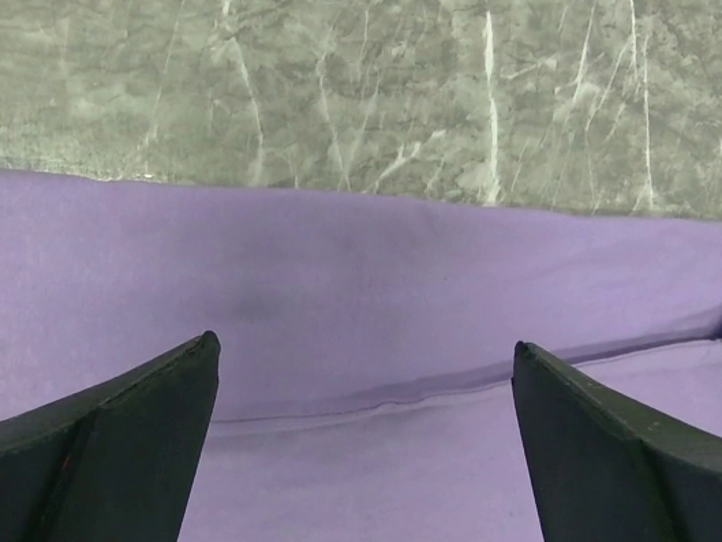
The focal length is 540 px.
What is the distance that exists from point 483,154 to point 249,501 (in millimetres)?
209

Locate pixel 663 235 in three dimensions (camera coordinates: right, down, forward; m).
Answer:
(0.189, -0.022, 0.324)

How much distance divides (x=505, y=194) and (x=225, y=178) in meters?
0.145

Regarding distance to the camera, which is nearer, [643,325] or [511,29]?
[511,29]

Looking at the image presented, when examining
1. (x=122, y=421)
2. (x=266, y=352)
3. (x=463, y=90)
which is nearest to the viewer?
(x=122, y=421)

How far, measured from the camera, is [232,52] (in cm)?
23.5

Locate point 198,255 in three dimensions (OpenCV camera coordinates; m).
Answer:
(-0.071, -0.006, 0.238)

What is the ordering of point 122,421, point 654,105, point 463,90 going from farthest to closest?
1. point 654,105
2. point 463,90
3. point 122,421

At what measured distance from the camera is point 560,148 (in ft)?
0.966

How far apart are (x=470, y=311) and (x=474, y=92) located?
4.49 inches

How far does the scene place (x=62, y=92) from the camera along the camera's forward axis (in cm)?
21.6

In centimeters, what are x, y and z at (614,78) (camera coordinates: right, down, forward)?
(14.6, -11.1, 30.3)

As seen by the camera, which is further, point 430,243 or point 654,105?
point 654,105

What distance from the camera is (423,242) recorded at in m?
0.272

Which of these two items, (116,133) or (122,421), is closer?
(122,421)

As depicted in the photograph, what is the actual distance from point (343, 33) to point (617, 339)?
0.232 m

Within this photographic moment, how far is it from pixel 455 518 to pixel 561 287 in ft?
0.470

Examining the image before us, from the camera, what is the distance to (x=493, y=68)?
0.909 ft

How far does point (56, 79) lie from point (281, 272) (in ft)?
0.385

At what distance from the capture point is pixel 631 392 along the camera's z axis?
0.323 meters

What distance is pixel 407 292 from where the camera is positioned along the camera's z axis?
0.270m

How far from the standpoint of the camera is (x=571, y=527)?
0.099 metres

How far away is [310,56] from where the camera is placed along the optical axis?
9.70 inches
